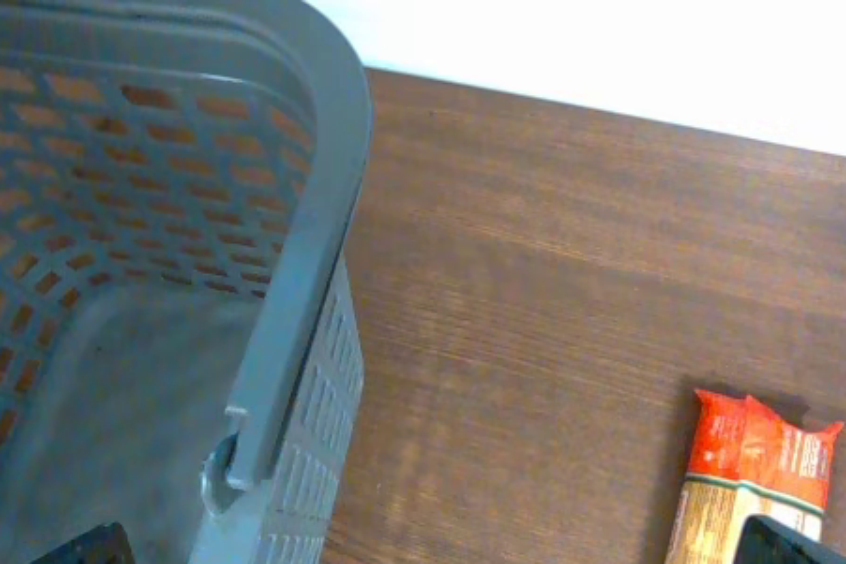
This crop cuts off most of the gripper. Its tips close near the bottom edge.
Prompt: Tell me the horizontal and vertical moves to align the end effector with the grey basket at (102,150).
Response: Left by 17.4 centimetres and up by 2.2 centimetres

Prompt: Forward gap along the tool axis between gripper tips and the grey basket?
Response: 25.1 centimetres

